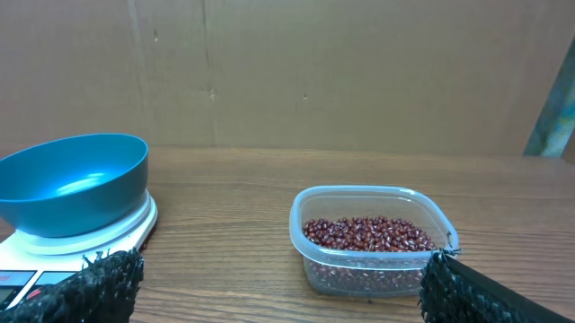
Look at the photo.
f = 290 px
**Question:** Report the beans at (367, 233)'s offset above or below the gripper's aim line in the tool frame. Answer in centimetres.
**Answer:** down 13.3

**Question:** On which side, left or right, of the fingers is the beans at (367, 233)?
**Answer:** right

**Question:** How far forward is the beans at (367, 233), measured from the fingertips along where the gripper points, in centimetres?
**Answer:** 18.4

